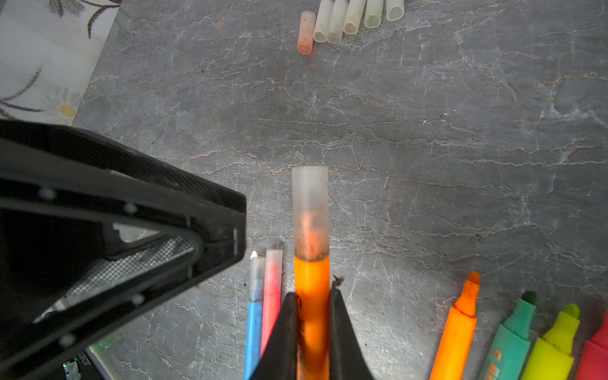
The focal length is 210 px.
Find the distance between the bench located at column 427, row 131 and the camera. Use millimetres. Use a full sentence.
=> The camera's distance to the bench located at column 427, row 131 comes out to 176 millimeters.
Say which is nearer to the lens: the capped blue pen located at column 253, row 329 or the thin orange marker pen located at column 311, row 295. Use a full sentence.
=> Comparing the capped blue pen located at column 253, row 329 with the thin orange marker pen located at column 311, row 295, the nearer to the camera is the thin orange marker pen.
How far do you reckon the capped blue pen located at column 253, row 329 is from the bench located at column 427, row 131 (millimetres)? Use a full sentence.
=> In the real scene, the capped blue pen located at column 253, row 329 and the bench located at column 427, row 131 are separated by 216 millimeters, point to point.
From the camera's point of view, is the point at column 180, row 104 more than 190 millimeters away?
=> Yes.
